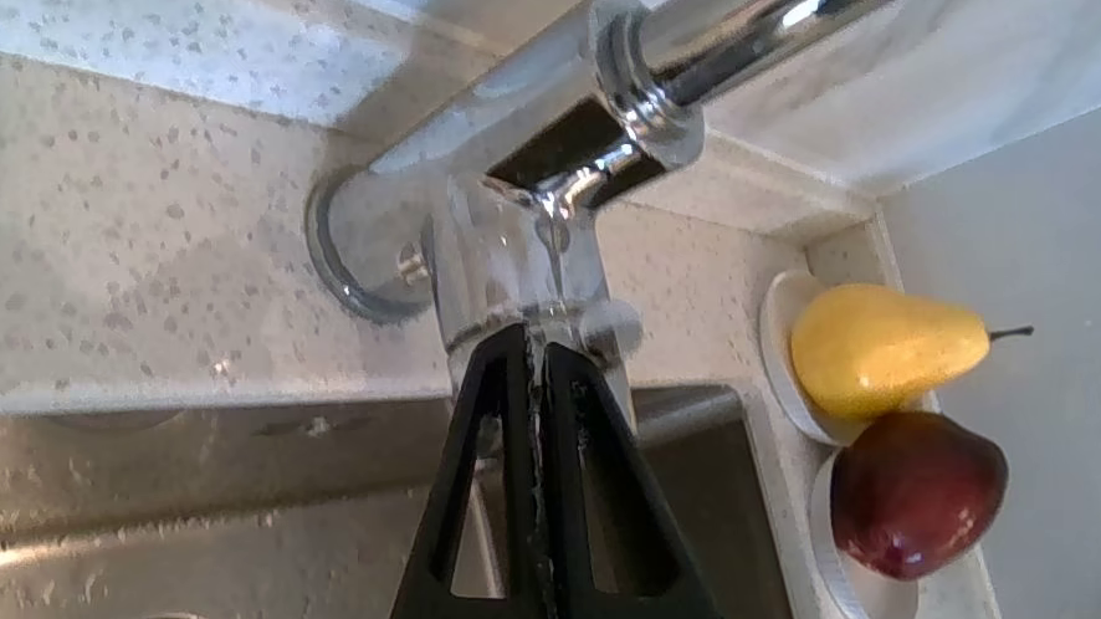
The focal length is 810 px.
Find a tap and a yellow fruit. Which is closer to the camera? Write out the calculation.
Tap: at (450, 226), depth ~ 21.3 cm
Yellow fruit: at (880, 341), depth ~ 41.4 cm
Comparison: 21.3 < 41.4
Closer to the camera: tap
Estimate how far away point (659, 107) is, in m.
0.187
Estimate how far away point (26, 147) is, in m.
0.197
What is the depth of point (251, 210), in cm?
24.0
